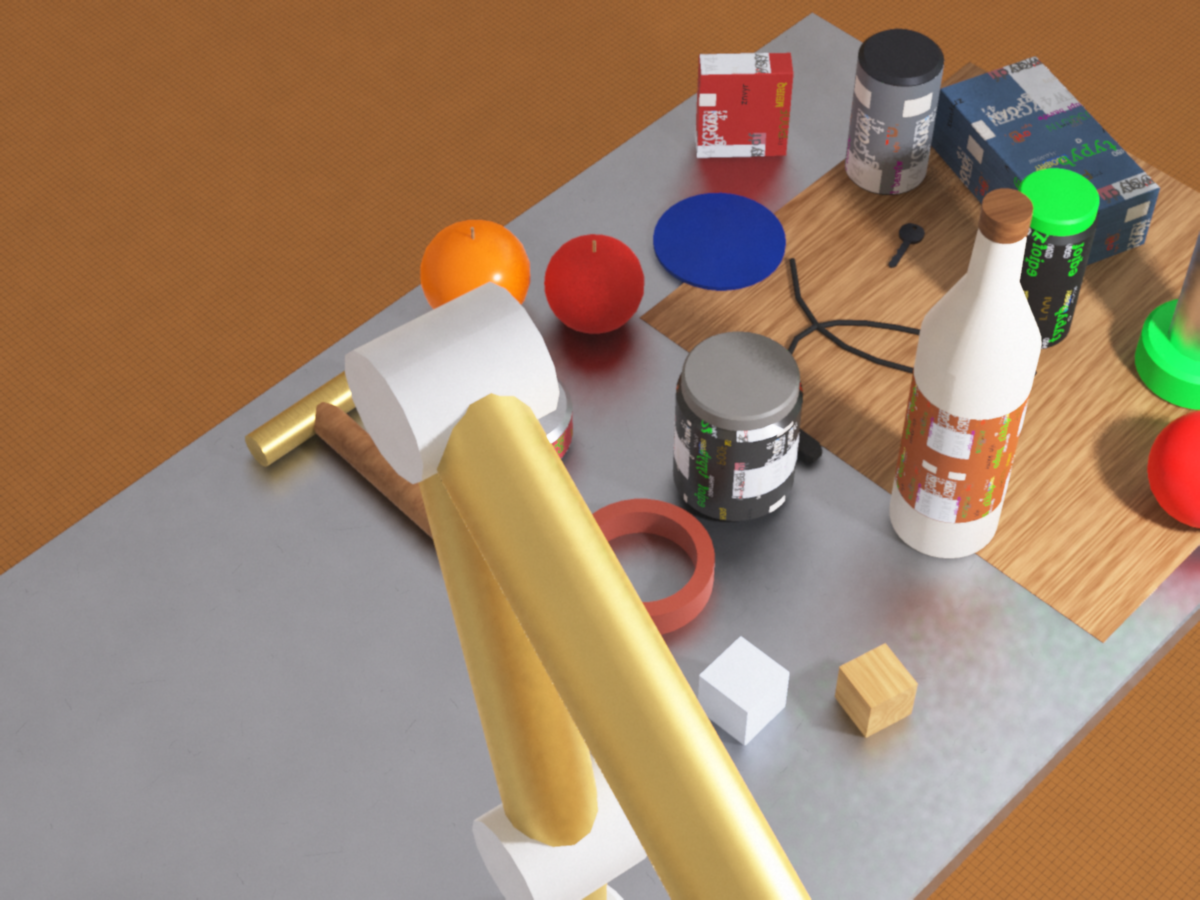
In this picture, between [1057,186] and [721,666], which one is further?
[1057,186]

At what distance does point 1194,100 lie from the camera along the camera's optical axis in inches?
118.12

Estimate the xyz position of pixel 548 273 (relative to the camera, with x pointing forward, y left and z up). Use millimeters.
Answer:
(1532, 38, 131)

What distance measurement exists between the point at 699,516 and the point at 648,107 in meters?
1.64

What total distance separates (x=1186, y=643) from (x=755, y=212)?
103.9 cm

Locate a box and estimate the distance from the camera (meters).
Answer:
(1039,134), 1.608 meters

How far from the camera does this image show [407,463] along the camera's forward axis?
91.0 cm

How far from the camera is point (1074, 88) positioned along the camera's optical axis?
3.02m

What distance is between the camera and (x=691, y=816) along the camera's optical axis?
32.96 inches

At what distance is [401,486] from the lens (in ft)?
4.72

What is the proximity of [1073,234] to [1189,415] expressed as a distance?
15.1cm

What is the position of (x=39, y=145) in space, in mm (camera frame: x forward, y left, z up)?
(2947, 802, 436)

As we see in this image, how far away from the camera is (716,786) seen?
0.84 m

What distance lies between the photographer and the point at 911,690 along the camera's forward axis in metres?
1.32

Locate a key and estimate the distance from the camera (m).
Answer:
[908,238], 1.619 m

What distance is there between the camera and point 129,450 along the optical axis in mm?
2593

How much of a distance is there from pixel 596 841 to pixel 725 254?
2.080 feet

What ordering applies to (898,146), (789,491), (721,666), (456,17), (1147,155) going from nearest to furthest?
(721,666) → (789,491) → (898,146) → (1147,155) → (456,17)

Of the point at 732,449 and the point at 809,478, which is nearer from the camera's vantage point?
the point at 732,449
